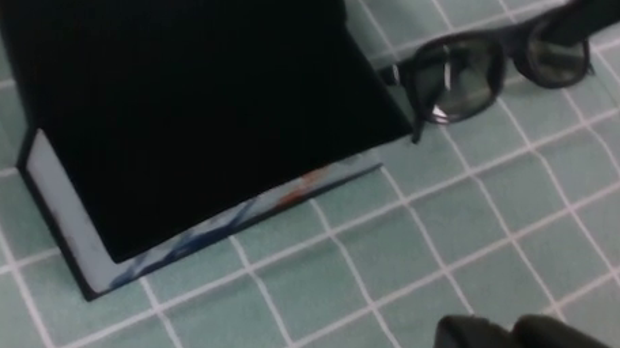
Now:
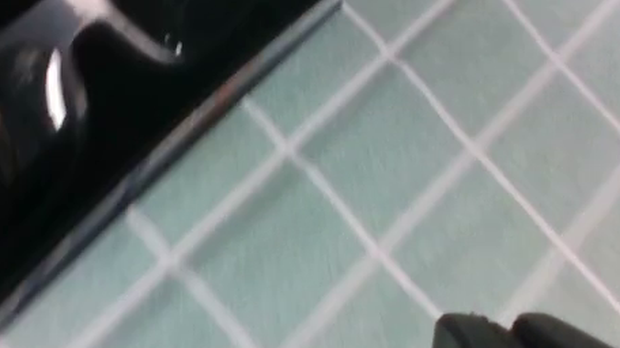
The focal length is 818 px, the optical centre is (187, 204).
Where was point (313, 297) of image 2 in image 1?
[327, 316]
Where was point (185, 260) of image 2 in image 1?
[258, 272]
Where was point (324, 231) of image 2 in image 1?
[343, 283]
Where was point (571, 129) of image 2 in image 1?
[510, 278]
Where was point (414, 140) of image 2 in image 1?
[409, 252]
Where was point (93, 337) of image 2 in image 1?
[197, 293]
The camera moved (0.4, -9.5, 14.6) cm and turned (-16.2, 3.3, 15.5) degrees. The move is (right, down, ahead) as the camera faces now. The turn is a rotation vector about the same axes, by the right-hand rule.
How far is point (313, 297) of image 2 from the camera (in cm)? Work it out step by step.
Match in image 1: (327, 316)
Lens distortion: small
With the camera's turn undone = (327, 316) rotated by (16.2, -3.3, -15.5) degrees = (273, 51)
Shift in y = 51 - 297 = -246 px
Pixels from centre = 51 - 204 = -153 px
Depth = (focal length · move down - pixels from centre · move ahead) / shift = (818 · (-9.5) - (-153) · 14.6) / (-246) = (-7771 - (-2233.8)) / (-246) = -5537.2 / (-246) = 22.5 cm
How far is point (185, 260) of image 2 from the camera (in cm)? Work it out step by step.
Match in image 1: (258, 272)
Lens distortion: small
With the camera's turn undone = (258, 272) rotated by (16.2, -3.3, -15.5) degrees = (196, 26)
Shift in y = 26 - 260 = -234 px
Pixels from centre = 26 - 204 = -178 px
Depth = (focal length · move down - pixels from centre · move ahead) / shift = (818 · (-9.5) - (-178) · 14.6) / (-234) = (-7771 - (-2598.8)) / (-234) = -5172.2 / (-234) = 22.1 cm
